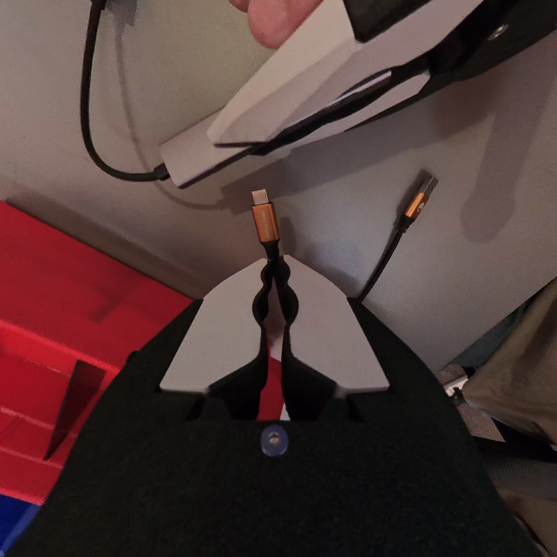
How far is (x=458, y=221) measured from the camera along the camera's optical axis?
18.4 cm

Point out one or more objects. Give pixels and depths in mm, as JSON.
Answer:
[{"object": "grey table", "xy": [452, 271], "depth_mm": 203}, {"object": "grey hub", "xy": [193, 162], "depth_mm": 110}, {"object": "red bin", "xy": [60, 301], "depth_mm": 145}]

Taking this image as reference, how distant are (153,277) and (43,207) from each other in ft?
0.330

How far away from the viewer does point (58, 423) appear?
7.98 inches

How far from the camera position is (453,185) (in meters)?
0.173

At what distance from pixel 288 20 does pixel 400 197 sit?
0.140m

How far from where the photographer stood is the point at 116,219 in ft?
0.648

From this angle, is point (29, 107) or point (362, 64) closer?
point (362, 64)

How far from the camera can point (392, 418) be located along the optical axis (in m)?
0.056

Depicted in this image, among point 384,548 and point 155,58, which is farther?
point 155,58

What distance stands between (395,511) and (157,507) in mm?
41

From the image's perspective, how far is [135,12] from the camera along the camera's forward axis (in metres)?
0.141

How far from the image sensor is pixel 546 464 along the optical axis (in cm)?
26.8

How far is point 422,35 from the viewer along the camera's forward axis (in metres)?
0.075

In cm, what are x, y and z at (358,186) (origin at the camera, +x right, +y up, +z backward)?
(6.0, 6.9, -17.7)

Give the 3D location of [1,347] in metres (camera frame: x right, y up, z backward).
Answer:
(-0.313, -0.078, -0.264)

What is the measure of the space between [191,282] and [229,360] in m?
0.166

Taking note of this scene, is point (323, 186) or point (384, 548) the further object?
point (323, 186)
